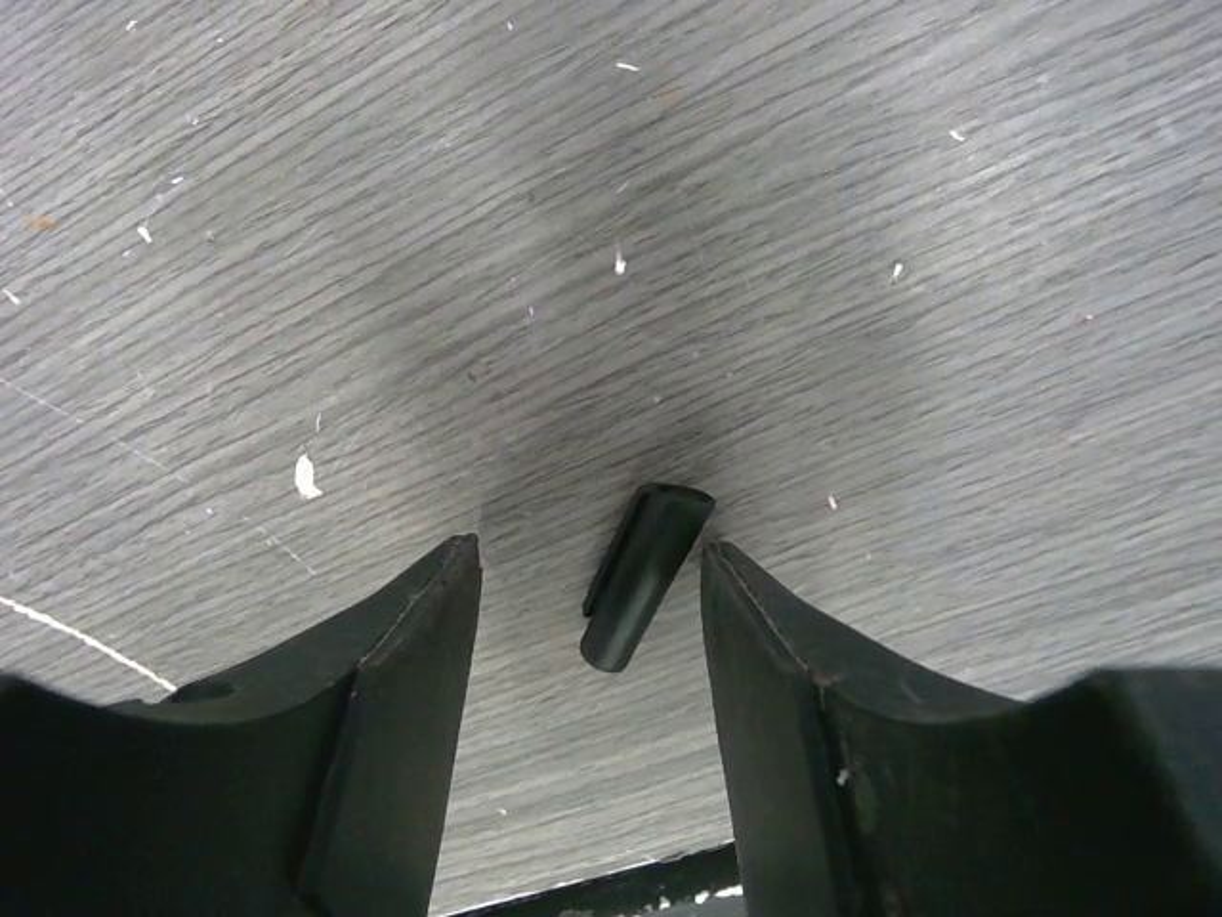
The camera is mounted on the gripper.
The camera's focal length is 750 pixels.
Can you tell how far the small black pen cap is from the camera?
14.2 cm

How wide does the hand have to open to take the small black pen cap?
1.4 cm

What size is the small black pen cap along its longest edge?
4.1 cm

